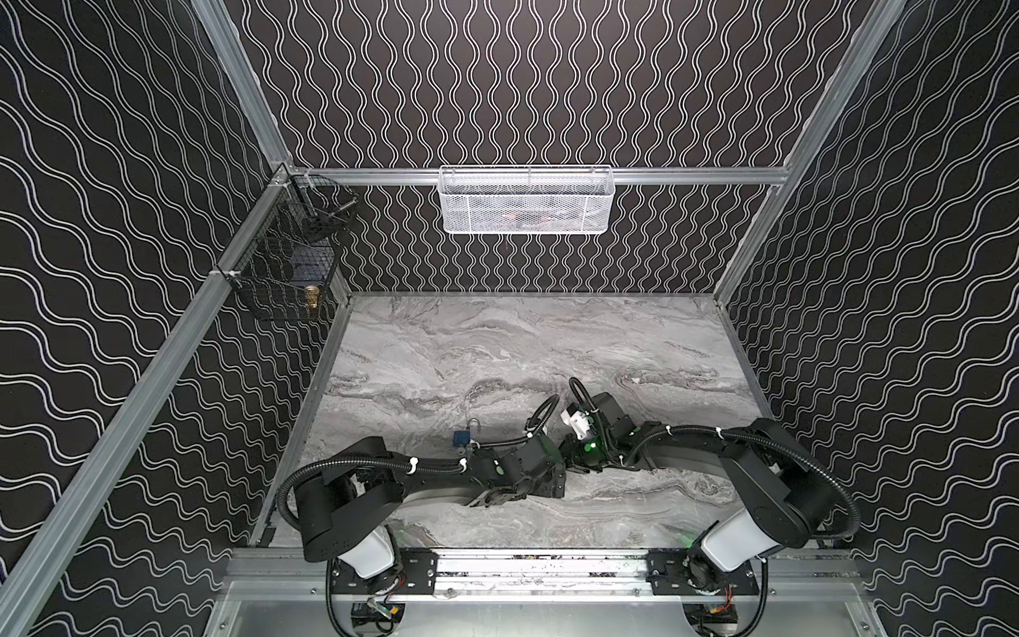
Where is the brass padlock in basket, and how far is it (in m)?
(312, 291), 0.826 m
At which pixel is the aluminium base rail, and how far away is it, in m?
(459, 576), 0.768 m
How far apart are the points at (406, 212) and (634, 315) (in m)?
0.706
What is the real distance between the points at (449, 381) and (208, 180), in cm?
63.8
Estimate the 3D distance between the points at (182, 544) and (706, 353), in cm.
120.1
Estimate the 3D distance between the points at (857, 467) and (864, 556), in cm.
16.7
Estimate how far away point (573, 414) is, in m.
0.862
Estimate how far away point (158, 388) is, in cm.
57.1
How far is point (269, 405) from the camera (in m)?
0.902
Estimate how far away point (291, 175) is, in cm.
91.8
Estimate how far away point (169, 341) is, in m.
0.616
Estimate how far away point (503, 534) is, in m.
0.805
